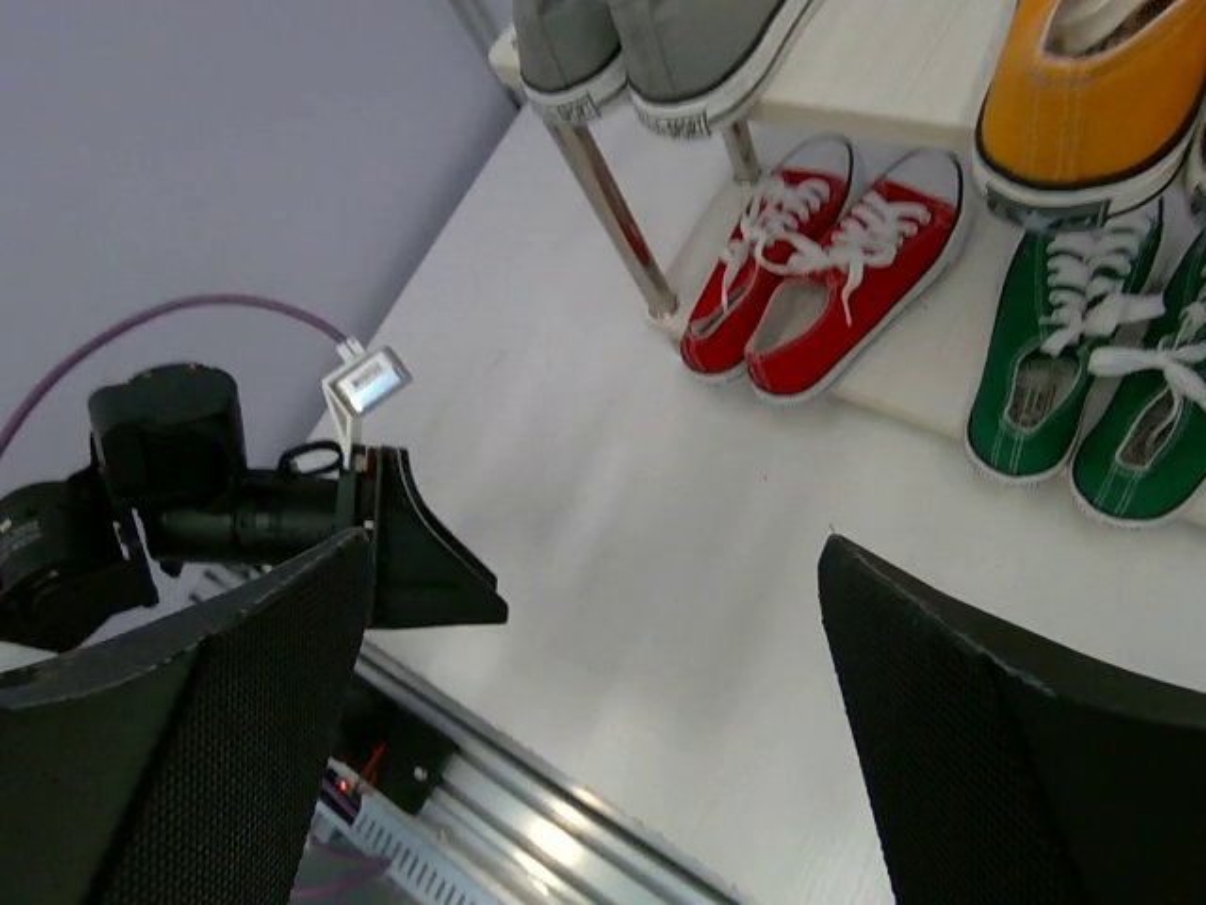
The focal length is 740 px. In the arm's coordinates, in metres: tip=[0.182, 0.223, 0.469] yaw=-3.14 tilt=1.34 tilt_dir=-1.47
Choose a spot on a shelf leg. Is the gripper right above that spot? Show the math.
Shelf leg: at (575, 140)
Where the gripper would land: (847, 731)
Offset right in the image: about -0.104 m
Offset up in the image: about 0.362 m
Image right, in the arm's axes = (cos(yaw), sin(yaw)) = (cos(-3.14), sin(-3.14)) = (-1.000, -0.002)
Image up, in the arm's axes = (-sin(yaw), cos(yaw)) = (0.002, -1.000)
Move = offset right * image right + offset up * image up = -0.104 * (-1.000, -0.002) + 0.362 * (0.002, -1.000) = (0.105, -0.362) m
New position = tip + move = (0.182, 0.223) + (0.105, -0.362) = (0.287, -0.139) m
Length of the move = sqrt(0.105^2 + (-0.362)^2) = 0.377 m
Lined up (within 0.02 m)? 0.377 >= 0.02, so no
